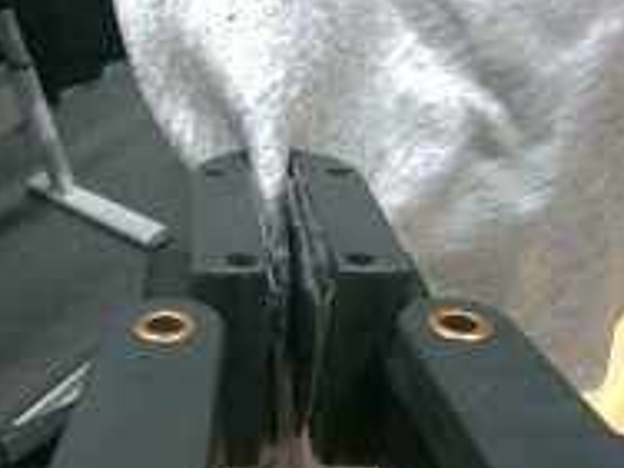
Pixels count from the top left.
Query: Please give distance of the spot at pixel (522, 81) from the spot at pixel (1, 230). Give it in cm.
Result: 178.5 cm
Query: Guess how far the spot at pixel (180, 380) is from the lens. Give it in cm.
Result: 6.4 cm
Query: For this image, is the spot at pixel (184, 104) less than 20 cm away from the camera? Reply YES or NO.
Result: YES
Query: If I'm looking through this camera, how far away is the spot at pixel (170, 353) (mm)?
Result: 67 mm
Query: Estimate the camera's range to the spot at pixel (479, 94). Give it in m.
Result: 0.164 m
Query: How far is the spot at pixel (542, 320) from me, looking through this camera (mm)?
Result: 193 mm
